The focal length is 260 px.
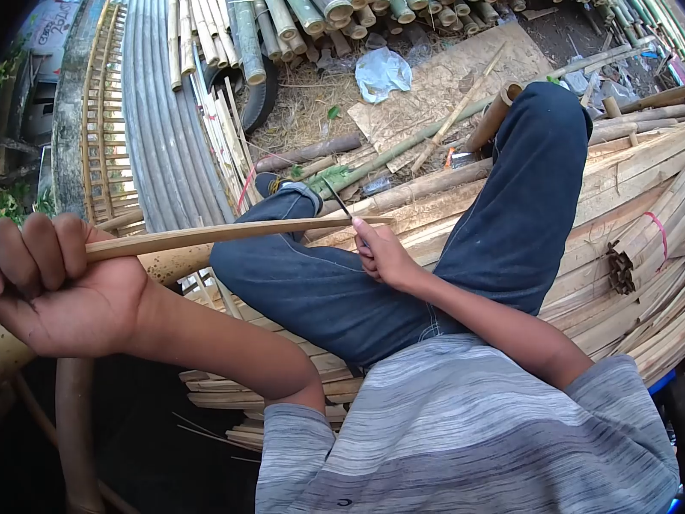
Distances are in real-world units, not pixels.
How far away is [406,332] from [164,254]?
462 millimetres

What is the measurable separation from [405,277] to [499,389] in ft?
0.612

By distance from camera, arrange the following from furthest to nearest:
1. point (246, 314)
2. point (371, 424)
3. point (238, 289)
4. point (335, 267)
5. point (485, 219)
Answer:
point (246, 314) > point (335, 267) > point (238, 289) > point (485, 219) > point (371, 424)

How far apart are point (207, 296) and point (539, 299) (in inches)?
33.14

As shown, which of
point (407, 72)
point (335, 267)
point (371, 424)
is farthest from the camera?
point (407, 72)

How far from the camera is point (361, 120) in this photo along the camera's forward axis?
3.907ft

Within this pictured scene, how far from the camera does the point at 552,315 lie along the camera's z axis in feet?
1.593

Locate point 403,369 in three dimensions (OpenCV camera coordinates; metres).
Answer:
(0.083, 0.156, 0.333)

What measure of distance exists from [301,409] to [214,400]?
993 mm

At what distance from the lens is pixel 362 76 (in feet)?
3.596

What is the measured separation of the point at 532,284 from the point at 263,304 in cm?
42.5

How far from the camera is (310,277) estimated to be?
428mm

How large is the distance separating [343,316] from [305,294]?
73mm

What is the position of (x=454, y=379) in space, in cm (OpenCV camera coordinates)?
(12.2, 13.7, 25.1)

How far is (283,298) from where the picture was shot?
1.342 feet

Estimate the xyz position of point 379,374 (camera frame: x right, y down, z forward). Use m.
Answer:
(0.052, 0.170, 0.349)

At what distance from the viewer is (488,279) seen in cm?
35.1

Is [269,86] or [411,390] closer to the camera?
[411,390]

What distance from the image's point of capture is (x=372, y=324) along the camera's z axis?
42.4 centimetres

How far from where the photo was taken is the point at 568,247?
0.430 m

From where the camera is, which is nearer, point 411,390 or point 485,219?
point 411,390

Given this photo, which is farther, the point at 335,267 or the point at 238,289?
the point at 335,267

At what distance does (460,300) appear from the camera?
0.315 metres
